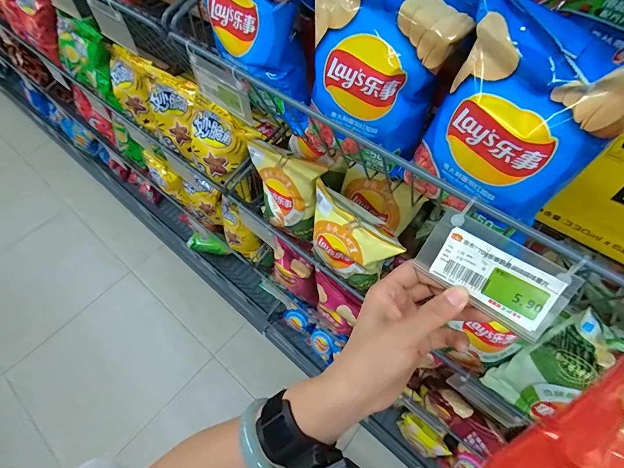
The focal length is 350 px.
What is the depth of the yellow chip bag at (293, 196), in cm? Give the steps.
Edges: (290, 152), (273, 225)
Physical size ≈ 13.6 cm
Size in the image = √((290 − 273)² + (225 − 152)²) = 75 px
Distance = focal length × physical size / size in the image = 350 × 13.6 / 75 = 63.5 cm
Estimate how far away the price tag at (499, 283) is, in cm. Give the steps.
Edges: (430, 234), (560, 313)
Physical size ≈ 11.4 cm
Size in the image = √((560 − 430)² + (313 − 234)²) = 152 px
Distance = focal length × physical size / size in the image = 350 × 11.4 / 152 = 26.2 cm
